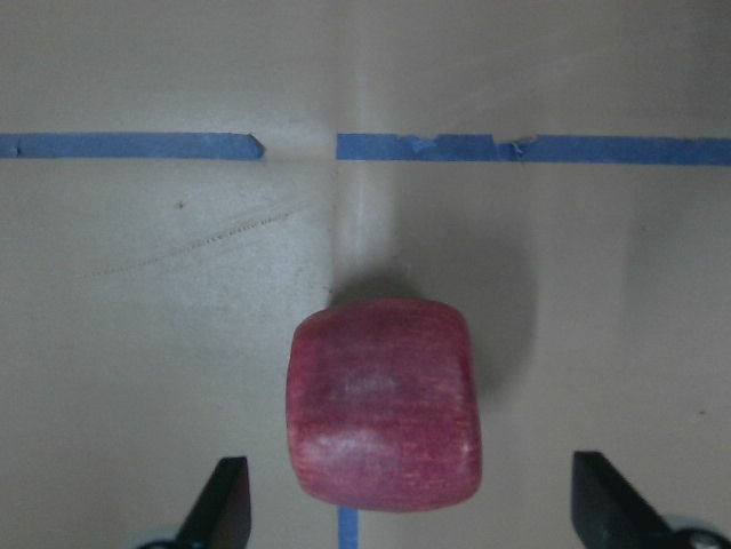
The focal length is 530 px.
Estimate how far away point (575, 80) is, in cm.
19.0
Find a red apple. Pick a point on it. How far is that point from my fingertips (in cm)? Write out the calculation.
Where the fingertips would meet: pixel (406, 466), depth ≈ 16.0 cm
Red apple: pixel (384, 422), depth ≈ 16.3 cm
Forward = object depth - fingertip depth = 16.3 - 16.0 = 0.3 cm
Right of the fingertips ≈ -0.7 cm
Down from the fingertips ≈ -1.2 cm
Total distance = √(forward² + right² + down²) = √(0.3² + (-0.7)² + (-1.2)²) = 1.4 cm
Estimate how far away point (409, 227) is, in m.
0.212
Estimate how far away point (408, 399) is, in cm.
16.3
